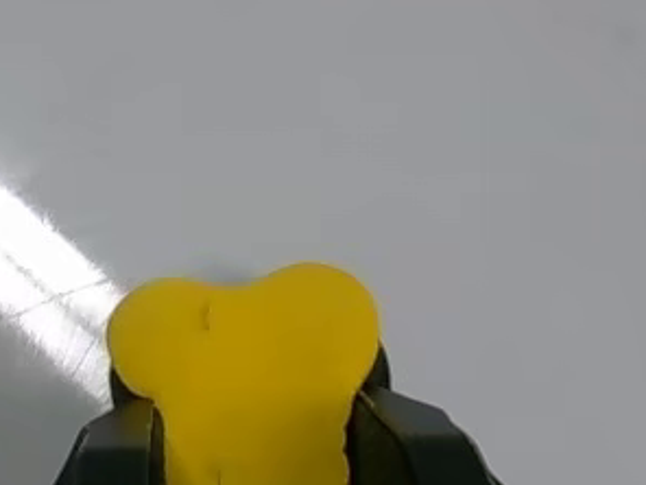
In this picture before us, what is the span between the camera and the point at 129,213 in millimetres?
145

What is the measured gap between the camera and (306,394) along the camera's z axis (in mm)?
100

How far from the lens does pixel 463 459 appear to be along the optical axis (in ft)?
0.27

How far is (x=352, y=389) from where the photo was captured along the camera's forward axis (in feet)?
0.33

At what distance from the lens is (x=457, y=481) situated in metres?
0.08

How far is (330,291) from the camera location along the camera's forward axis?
109mm

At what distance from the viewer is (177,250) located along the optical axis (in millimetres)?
144

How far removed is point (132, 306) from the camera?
4.02 inches

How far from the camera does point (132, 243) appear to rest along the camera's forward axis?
143 mm
